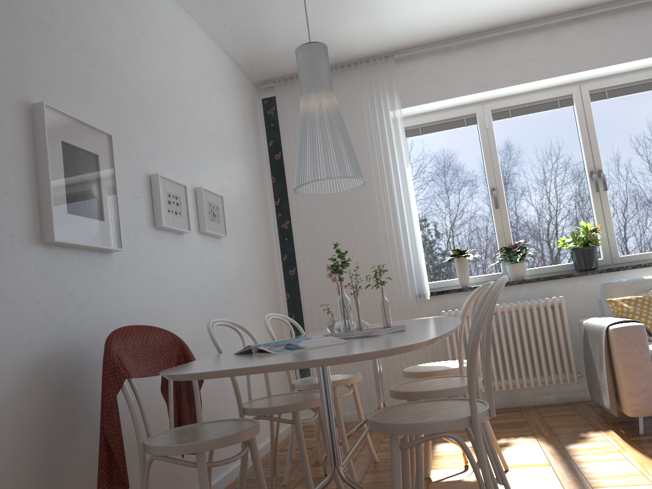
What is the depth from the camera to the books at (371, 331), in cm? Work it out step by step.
Edges: (327, 335), (406, 326)
Physical span across the line of sight ≈ 29.4 cm
Span in the image = sqrt((406 - 327)^2 + (335 - 326)^2) = 80 px
Focal length ≈ 560 px
Distance = focal length * physical span / span in the image = 560 * 29.4 / 80 = 205.8 cm
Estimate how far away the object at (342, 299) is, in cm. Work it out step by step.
Edges: (330, 264), (338, 331)
Physical span across the line of sight ≈ 32.7 cm
Span in the image = sqrt((338 - 330)^2 + (331 - 264)^2) = 67 px
Distance = focal length * physical span / span in the image = 560 * 32.7 / 67 = 273.3 cm
